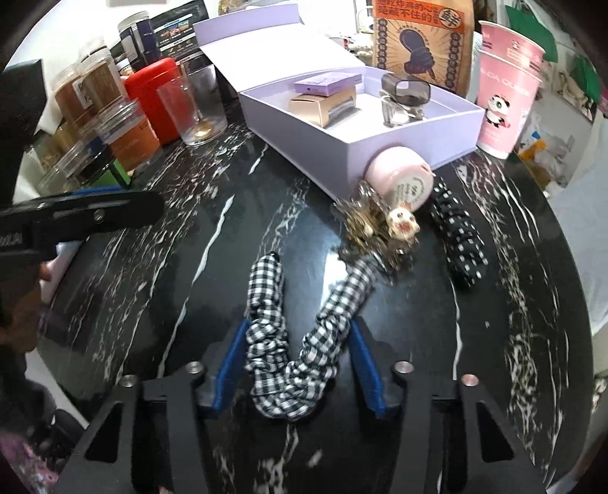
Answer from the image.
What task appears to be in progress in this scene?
The gripper appears to be handling a checked fabric hair accessory on the table, possibly to tidy it away.
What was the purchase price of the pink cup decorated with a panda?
The purchase price of the cup cannot be determined from the photo.
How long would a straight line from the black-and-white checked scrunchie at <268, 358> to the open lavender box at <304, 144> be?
159 mm
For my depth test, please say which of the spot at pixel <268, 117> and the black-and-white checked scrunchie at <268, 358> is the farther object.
the spot at pixel <268, 117>
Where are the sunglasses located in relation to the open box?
Inside the open box.
